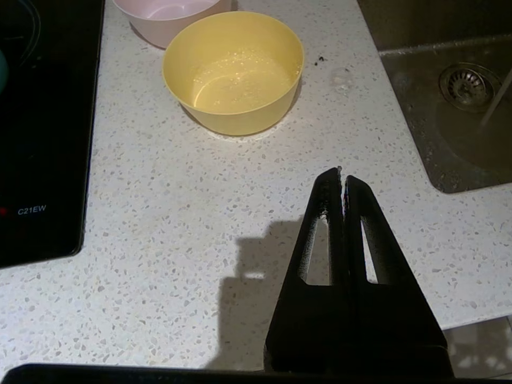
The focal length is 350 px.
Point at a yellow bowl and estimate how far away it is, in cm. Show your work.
Position in the image: (233, 72)
Edge pixels: (197, 20), (280, 119)
Apparent size = sqrt((280 - 197)^2 + (119 - 20)^2) = 129 px
Real size: about 12.1 cm
Distance = focal length * real size / apparent size = 350 * 12.1 / 129 = 32.8 cm
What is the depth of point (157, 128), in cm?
31.5
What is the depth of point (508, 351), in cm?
95.5
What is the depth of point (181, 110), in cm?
32.4
